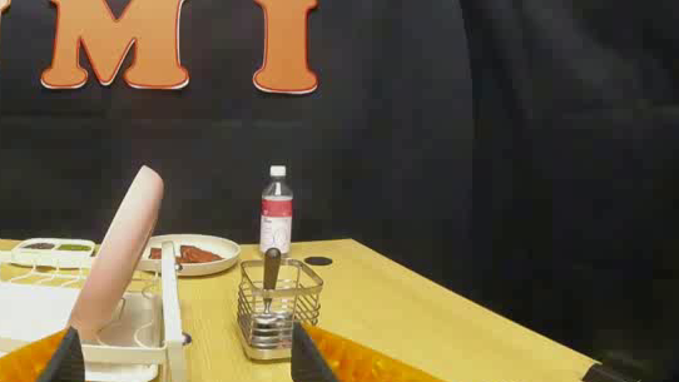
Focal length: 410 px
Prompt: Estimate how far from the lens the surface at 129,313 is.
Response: ~43.2 cm

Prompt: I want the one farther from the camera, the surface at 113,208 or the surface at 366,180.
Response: the surface at 366,180

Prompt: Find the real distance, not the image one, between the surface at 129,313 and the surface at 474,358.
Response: ~40.2 cm

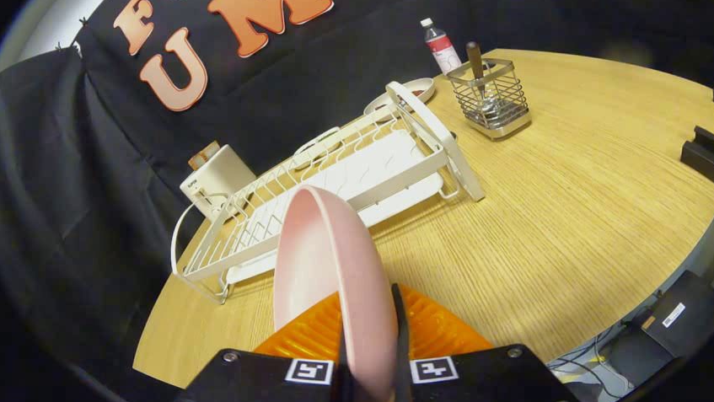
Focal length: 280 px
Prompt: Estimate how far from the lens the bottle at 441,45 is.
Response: ~54.4 cm

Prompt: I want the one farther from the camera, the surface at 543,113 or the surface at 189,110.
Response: the surface at 189,110

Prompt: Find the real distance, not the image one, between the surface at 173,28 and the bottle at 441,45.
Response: ~89.7 cm

